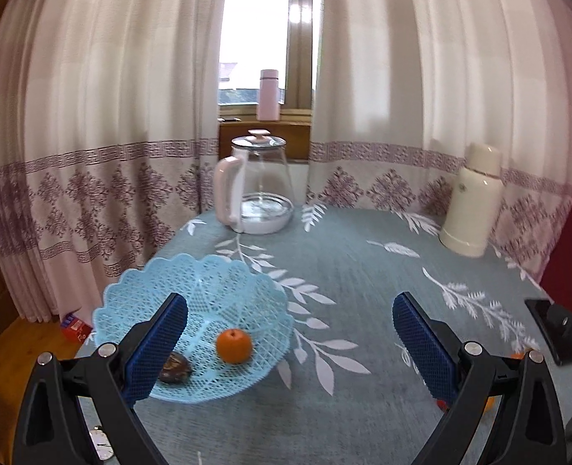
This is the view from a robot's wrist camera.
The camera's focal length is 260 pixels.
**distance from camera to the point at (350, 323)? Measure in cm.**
Along the camera's viewing axis, the point at (350, 323) is 31.3 centimetres out.

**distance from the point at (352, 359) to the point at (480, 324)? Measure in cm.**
The point at (352, 359) and the point at (480, 324) sit about 21.3 centimetres from each other.

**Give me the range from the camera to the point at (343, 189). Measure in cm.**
Along the camera's viewing axis, the point at (343, 189) is 70.9 centimetres out.

